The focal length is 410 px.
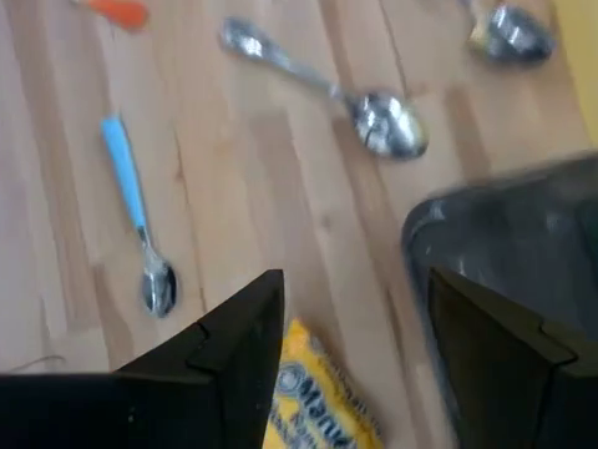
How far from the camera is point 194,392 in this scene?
53mm

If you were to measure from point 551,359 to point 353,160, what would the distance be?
0.242 m

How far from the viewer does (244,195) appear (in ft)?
1.003

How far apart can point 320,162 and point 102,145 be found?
0.569 feet

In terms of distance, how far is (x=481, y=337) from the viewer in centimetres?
8.1

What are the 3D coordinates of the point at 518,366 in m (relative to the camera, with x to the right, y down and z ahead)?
(0.038, 0.025, 0.068)

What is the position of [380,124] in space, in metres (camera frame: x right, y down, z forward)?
(0.059, -0.072, 0.288)

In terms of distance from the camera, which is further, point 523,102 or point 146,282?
point 146,282

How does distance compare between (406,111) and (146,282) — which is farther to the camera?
(146,282)

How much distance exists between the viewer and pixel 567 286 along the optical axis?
0.262 meters

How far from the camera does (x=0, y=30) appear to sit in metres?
0.348

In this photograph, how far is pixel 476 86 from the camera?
279mm

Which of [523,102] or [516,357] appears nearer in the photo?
[516,357]

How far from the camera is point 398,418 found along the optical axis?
279 millimetres

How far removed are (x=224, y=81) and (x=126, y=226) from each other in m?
0.134

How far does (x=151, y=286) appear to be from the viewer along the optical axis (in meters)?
0.312

